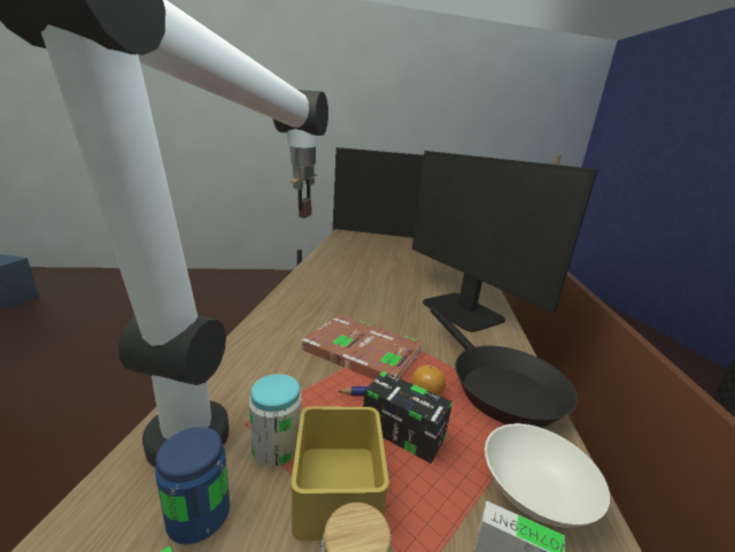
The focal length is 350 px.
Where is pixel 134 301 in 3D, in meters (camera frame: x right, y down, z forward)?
(-0.292, 0.032, 0.446)

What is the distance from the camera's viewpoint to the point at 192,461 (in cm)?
41.5

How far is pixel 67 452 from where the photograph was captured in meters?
1.570

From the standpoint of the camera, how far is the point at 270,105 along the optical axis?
0.634 m

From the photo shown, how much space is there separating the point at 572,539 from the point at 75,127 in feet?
2.532

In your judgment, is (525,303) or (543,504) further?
(525,303)

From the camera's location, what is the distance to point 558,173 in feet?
2.646

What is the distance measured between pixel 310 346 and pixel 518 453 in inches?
18.68

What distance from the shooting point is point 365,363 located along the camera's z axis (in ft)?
2.544

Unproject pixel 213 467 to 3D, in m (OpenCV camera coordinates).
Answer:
(-0.185, 0.228, 0.424)

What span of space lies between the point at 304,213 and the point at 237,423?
534mm

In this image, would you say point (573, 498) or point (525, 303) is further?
point (525, 303)

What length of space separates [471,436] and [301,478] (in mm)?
307

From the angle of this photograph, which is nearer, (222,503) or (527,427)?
(222,503)

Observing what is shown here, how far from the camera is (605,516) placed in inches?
20.41

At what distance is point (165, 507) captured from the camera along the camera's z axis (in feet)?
1.374

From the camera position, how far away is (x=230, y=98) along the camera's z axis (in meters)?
0.554
